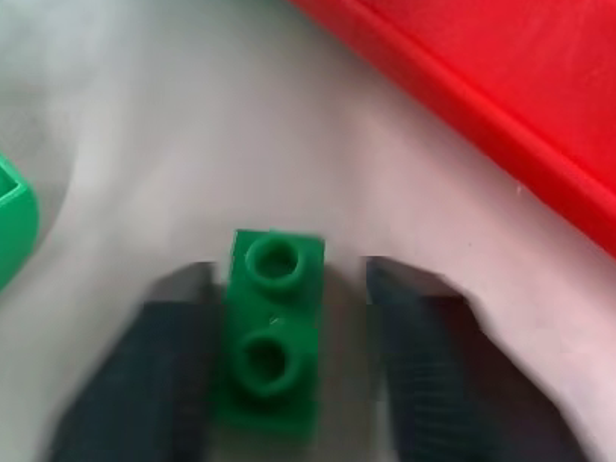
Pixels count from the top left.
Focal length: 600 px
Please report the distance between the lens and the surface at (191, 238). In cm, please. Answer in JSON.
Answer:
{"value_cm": 11.0}
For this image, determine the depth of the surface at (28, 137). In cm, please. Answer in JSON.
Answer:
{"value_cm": 11.9}
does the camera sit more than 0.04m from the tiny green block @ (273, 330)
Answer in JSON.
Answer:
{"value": true}
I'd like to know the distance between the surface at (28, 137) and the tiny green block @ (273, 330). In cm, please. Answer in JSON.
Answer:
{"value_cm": 6.9}
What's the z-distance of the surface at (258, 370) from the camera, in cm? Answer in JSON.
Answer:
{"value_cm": 9.1}
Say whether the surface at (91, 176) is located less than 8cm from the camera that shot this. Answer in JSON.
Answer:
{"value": false}
